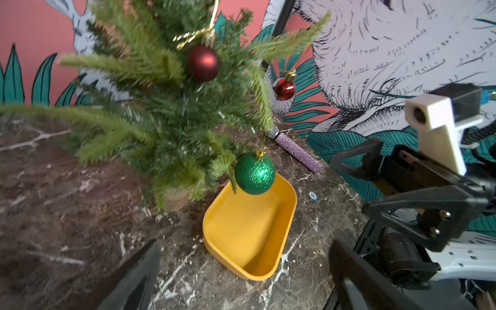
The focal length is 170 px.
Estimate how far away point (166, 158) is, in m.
0.179
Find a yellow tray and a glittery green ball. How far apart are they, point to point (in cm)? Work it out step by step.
Yellow tray: pixel (247, 222), depth ≈ 41.7 cm
Glittery green ball: pixel (255, 169), depth ≈ 22.1 cm
Offset across the image ≈ 13.9 cm
Depth offset = 41.7 - 22.1 = 19.6 cm
Total distance = √(offset across the image² + depth offset²) = √(13.9² + 19.6²) = 24.0 cm
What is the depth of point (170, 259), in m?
0.325
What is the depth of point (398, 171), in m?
0.230
